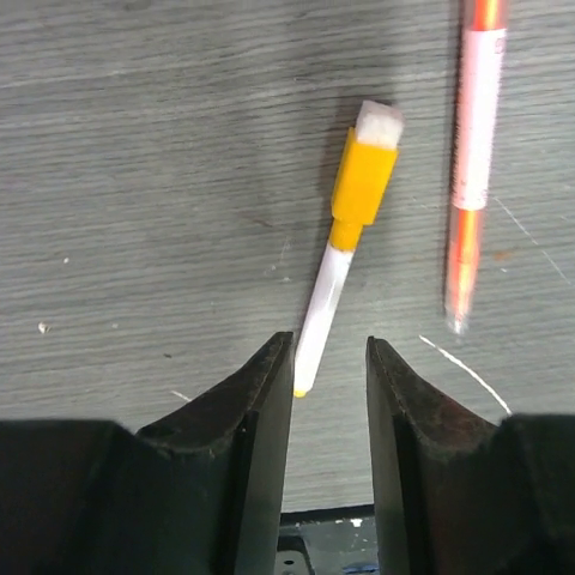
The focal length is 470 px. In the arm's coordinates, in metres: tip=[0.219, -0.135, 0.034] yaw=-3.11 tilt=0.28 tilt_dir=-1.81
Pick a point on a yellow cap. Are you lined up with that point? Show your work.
Yellow cap: pixel (367, 164)
Spot straight below the gripper: (324, 309)
Offset right in the image ≈ 0.011 m
Offset up in the image ≈ 0.054 m
Image right, in the arm's axes = (cos(yaw), sin(yaw)) = (cos(-3.11), sin(-3.11)) = (-1.000, -0.032)
Image up, in the arm's axes = (-sin(yaw), cos(yaw)) = (0.032, -1.000)
Move = offset right · image right + offset up · image up = 0.011 · (-1.000, -0.032) + 0.054 · (0.032, -1.000) = (-0.009, -0.054) m
Target = tip + move = (0.219, -0.135) + (-0.009, -0.054) = (0.210, -0.189) m
Length of the move = √((-0.009)² + (-0.054)²) = 0.055 m
Lined up (within 0.02 m)? 0.055 ≥ 0.02, so no
